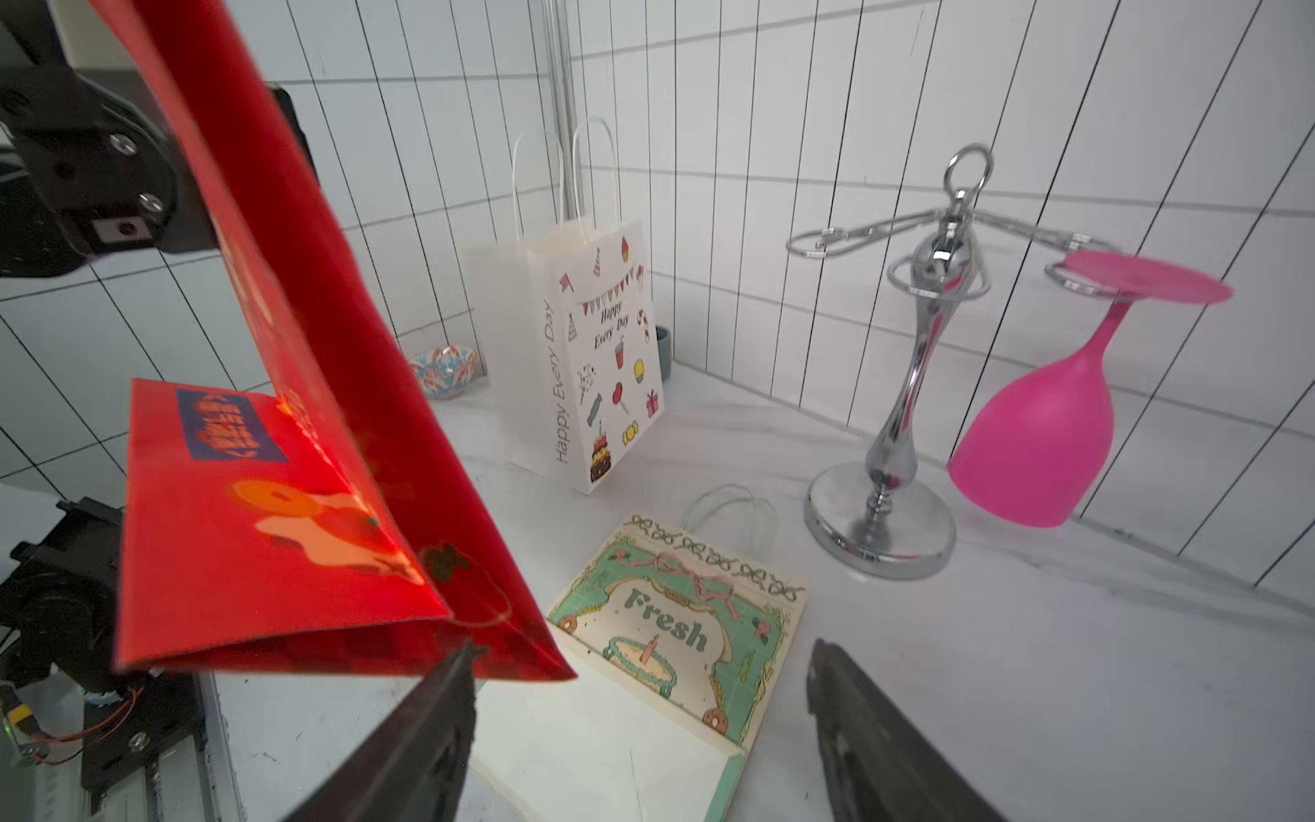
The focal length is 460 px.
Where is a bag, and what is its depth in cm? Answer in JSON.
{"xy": [564, 286], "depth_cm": 45.3}
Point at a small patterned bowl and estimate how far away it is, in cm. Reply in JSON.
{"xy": [445, 369], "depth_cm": 78.2}
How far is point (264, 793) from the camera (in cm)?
33.4
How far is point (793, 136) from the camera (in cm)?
57.9
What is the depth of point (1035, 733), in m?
0.34
